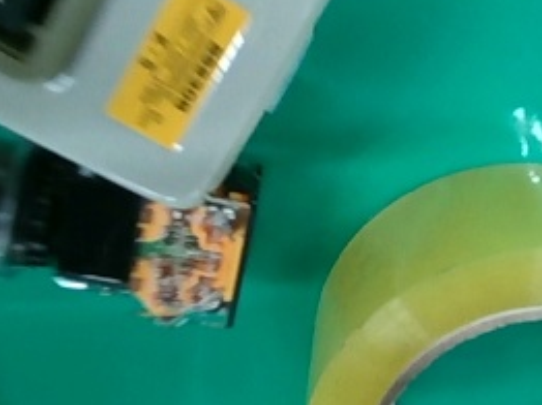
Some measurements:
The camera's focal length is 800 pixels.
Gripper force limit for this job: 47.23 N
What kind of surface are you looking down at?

A smooth green surface

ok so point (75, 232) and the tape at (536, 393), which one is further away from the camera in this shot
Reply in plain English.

I think the tape at (536, 393).

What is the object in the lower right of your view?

A roll of tape

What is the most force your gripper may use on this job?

Your gripper may use at most 47.23 N.

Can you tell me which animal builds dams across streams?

The beaver

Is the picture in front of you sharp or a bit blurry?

It's a bit blurry, so fine details are hard to make out.

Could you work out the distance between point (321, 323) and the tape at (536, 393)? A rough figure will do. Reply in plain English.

~7 cm

